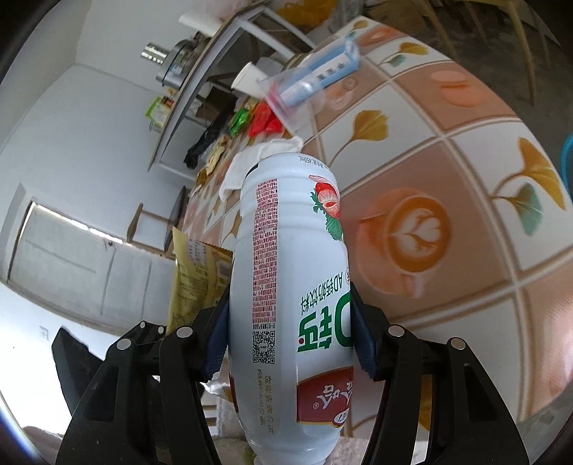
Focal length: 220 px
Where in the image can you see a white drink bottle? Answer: (286, 286)
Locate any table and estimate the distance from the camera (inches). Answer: (447, 171), 3.9 inches
